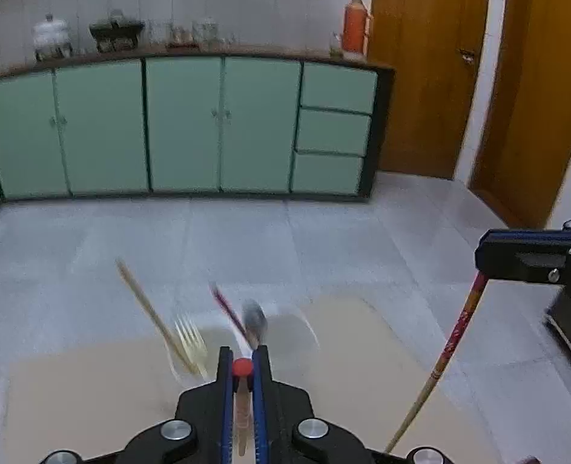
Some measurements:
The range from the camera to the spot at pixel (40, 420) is 33 centimeters.
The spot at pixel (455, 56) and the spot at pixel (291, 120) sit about 138 centimeters from each other.
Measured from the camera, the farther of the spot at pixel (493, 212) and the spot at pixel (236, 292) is the spot at pixel (493, 212).
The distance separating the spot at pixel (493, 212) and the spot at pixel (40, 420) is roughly 263 centimeters.
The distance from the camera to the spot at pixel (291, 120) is 173 centimeters.
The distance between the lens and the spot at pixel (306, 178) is 191 centimeters.
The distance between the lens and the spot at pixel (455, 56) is 214 centimeters.
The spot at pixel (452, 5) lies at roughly 194 centimeters from the camera.
